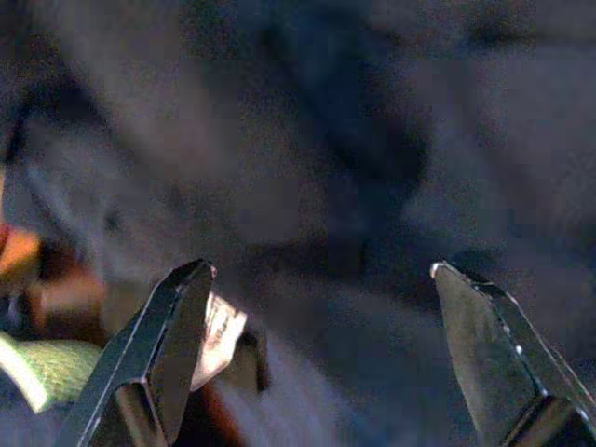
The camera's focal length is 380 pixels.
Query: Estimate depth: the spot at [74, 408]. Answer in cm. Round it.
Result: 6
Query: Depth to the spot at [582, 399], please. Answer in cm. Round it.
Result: 6
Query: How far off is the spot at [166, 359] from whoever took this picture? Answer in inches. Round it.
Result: 3
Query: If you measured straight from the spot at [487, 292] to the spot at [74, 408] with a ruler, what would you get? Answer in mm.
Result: 82
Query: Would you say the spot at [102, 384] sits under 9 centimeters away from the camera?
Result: Yes
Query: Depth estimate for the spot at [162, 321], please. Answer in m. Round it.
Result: 0.08
